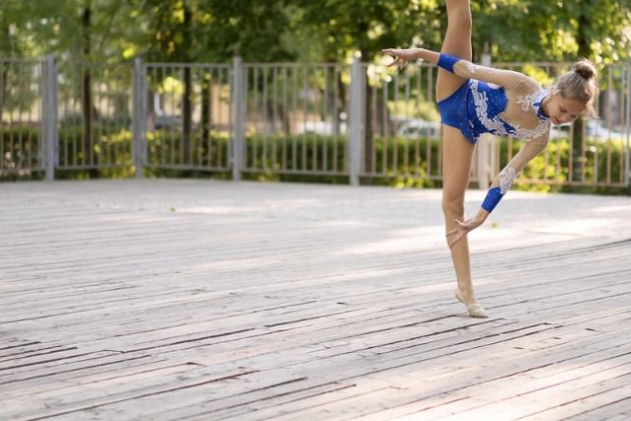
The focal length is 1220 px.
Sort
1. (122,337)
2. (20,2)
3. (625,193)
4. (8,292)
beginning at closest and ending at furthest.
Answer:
(122,337) < (8,292) < (625,193) < (20,2)

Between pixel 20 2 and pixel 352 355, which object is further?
pixel 20 2

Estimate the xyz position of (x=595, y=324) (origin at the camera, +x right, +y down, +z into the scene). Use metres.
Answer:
(1.54, 0.63, 6.67)

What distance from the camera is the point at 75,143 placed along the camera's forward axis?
70.9 feet

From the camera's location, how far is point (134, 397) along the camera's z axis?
4931 millimetres

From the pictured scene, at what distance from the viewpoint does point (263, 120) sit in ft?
69.7

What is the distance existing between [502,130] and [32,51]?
19.8 meters

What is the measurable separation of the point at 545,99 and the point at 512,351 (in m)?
1.36

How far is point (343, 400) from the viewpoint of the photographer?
4882 millimetres

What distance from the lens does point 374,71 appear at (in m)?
22.0

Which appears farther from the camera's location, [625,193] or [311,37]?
[311,37]

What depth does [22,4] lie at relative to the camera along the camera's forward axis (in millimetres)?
21850

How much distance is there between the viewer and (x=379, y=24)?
2256cm

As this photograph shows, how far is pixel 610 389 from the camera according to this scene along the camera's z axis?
200 inches

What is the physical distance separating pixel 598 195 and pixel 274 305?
1188 cm

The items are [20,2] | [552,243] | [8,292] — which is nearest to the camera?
[8,292]

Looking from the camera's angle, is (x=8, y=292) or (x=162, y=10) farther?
(x=162, y=10)

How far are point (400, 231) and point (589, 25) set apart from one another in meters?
11.4

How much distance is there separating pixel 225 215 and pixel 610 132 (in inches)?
283

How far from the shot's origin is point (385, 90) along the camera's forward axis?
1978cm

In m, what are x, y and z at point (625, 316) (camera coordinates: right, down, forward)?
(1.78, 0.61, 6.96)

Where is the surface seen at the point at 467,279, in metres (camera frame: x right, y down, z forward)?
(0.87, 0.40, 6.98)

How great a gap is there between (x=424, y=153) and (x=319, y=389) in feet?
50.7
